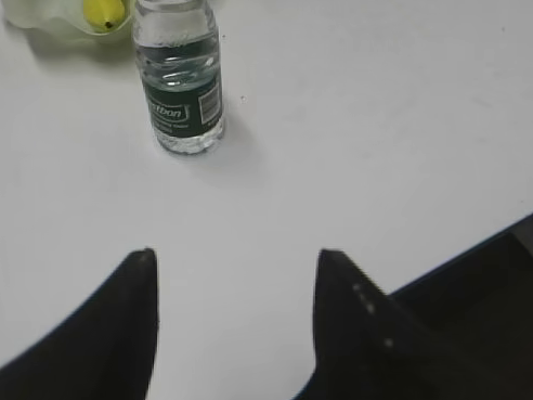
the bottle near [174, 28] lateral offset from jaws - Left 3.3 centimetres
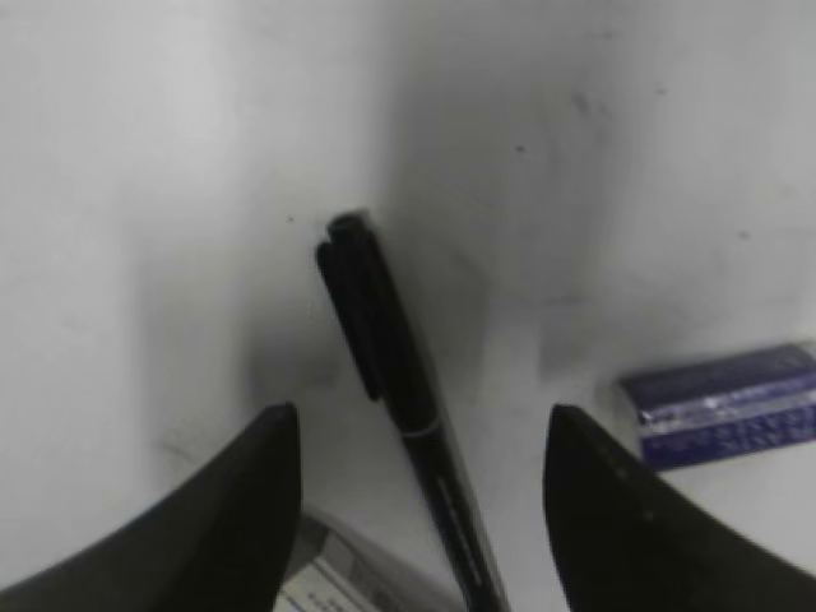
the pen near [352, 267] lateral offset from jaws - Left 1.5 centimetres
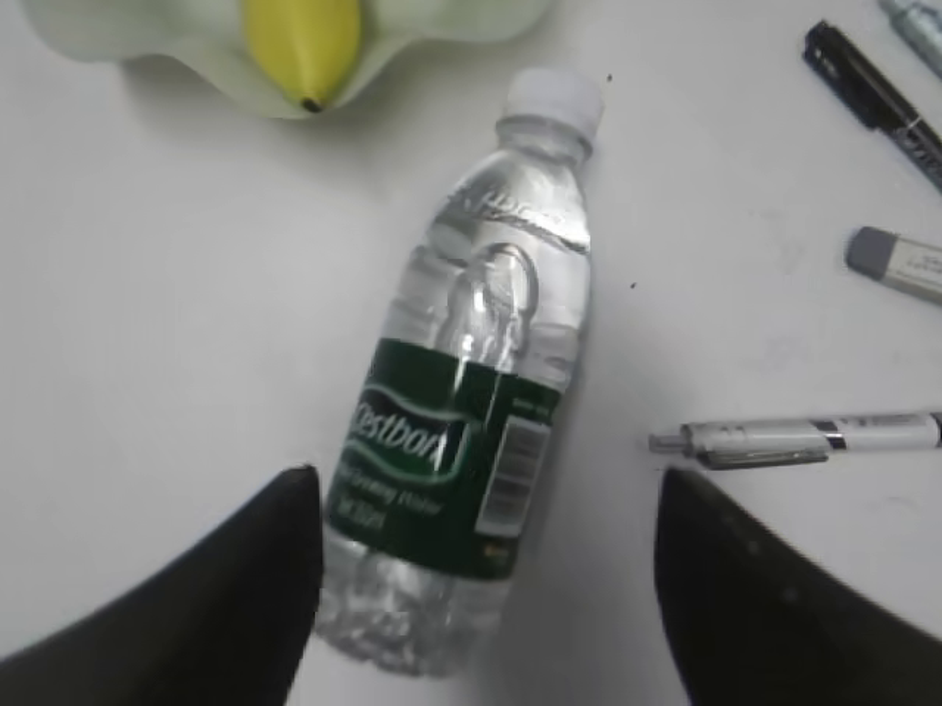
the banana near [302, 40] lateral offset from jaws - Left 5.0 centimetres
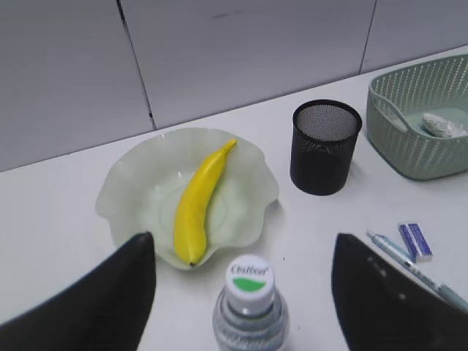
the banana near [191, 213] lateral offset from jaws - Left 5.3 centimetres
